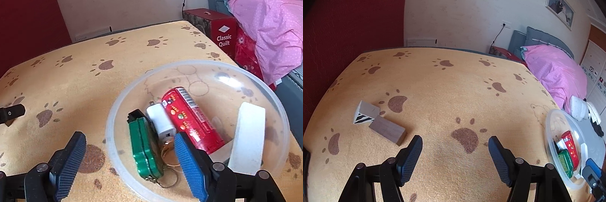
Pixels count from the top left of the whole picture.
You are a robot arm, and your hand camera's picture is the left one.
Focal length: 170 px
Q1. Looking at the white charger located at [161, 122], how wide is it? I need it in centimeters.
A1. Somewhere near 2.0 cm.

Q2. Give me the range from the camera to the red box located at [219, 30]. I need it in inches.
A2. Estimated at 44.3 in.

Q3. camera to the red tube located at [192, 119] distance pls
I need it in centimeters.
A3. Its depth is about 16.5 cm.

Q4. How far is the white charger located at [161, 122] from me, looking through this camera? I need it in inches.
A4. Depth: 7.2 in.

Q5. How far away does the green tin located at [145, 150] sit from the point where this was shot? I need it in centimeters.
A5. Somewhere near 14.6 cm.

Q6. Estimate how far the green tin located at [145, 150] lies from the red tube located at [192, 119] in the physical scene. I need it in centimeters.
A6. 6.0 cm

